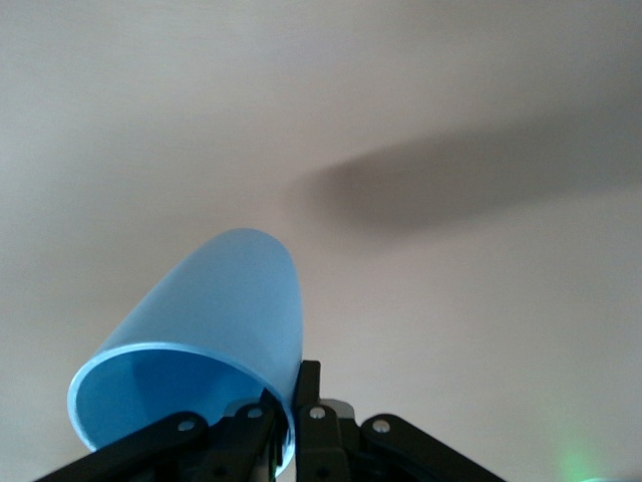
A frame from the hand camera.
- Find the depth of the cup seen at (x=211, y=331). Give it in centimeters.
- 12.0 cm.
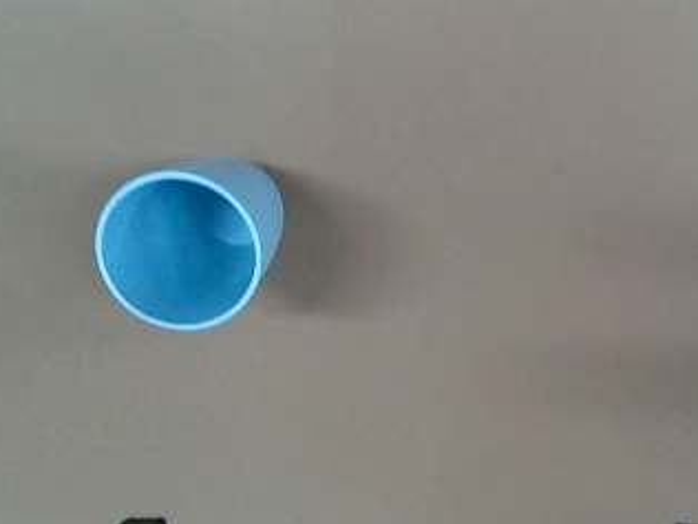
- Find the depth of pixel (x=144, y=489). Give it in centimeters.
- 58.0 cm.
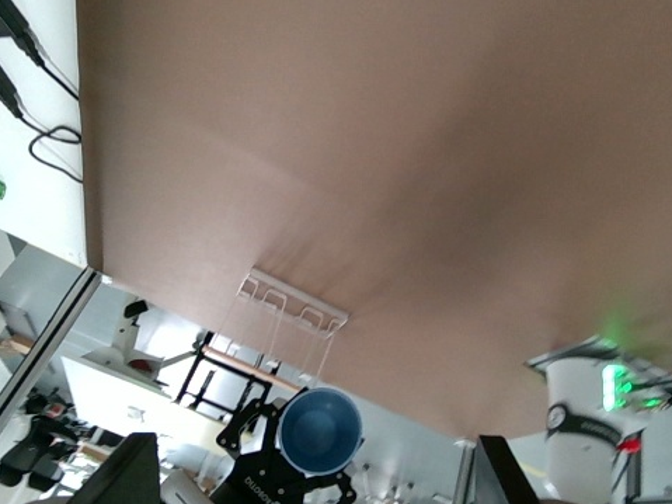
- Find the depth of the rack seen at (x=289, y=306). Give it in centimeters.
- 121.5 cm.
